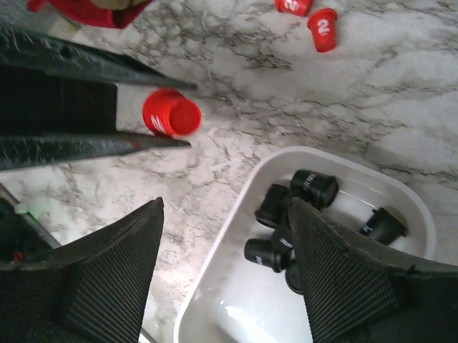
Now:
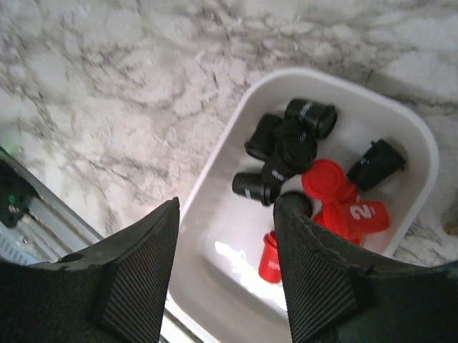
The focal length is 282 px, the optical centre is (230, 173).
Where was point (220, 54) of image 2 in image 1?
[230, 130]
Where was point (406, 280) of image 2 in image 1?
on the gripper
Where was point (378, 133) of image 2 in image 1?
[378, 201]
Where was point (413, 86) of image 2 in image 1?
[406, 157]
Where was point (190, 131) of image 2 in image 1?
[204, 199]
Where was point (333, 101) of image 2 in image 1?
[334, 174]
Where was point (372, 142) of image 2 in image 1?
[373, 210]
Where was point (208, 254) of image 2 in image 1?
[221, 321]
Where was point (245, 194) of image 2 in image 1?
[256, 261]
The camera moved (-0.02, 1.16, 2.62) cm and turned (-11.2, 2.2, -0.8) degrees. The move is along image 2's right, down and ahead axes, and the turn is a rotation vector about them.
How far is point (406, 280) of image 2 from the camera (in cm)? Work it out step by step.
Same point in image 1: it moves with the camera, so can't triangulate
Depth ≈ 4.3 cm
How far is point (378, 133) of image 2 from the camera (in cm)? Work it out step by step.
Same point in image 1: (378, 201)
Lens distortion: small
With the camera's turn undone = (378, 201) rotated by (11.2, -2.2, 0.8) degrees = (364, 148)
Shift in y = 148 − 133 = 15 px
Pixels from centre = 148 − 173 = -25 px
Depth = (focal length × move down − pixels from centre × move ahead) / shift = (282 × 1.16 − (-25) × 2.62) / 15 = (327.12 − (-65.5)) / 15 = 392.62 / 15 = 26.2 cm
